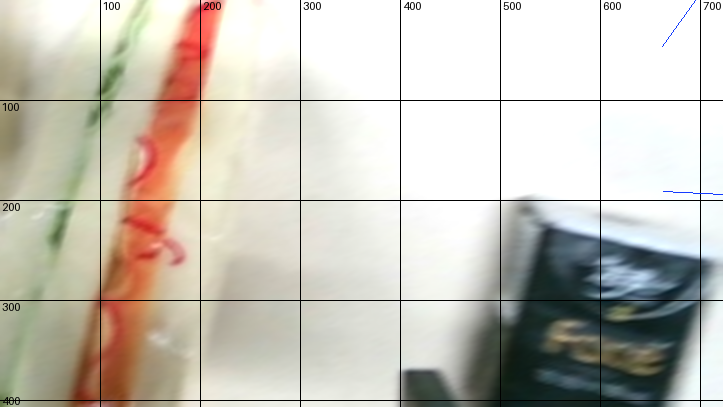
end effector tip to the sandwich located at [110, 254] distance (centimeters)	4.1
